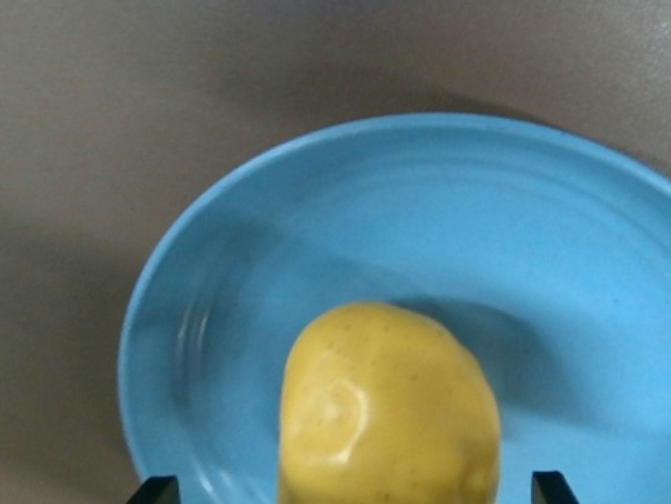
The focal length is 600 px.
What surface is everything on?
A plain grey-brown surface
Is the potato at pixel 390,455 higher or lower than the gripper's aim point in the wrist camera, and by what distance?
up by 2.2 centimeters
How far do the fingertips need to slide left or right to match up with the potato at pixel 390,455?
right by 0.9 centimeters
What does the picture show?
A smooth, yellow, potato-like object sits in a round blue dish on a grey-brown surface, with two dark gripper tips at the bottom edge.
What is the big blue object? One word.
Dish
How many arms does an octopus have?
An octopus has eight arms.
